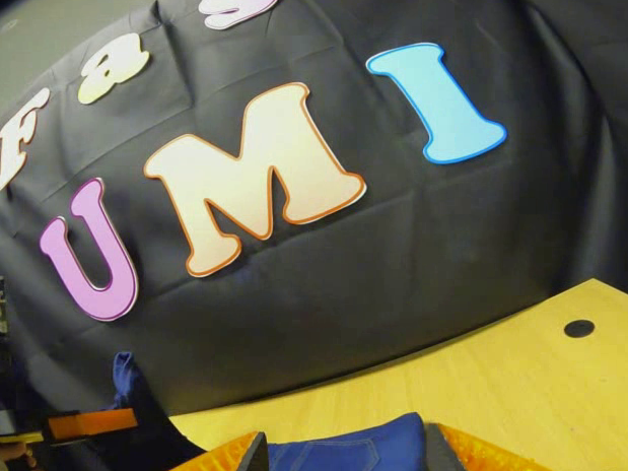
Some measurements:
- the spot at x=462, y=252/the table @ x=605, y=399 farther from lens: spot at x=462, y=252
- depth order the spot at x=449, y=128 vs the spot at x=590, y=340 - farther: spot at x=449, y=128
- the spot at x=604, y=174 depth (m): 0.51
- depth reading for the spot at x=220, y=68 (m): 0.59
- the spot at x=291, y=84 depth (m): 0.57
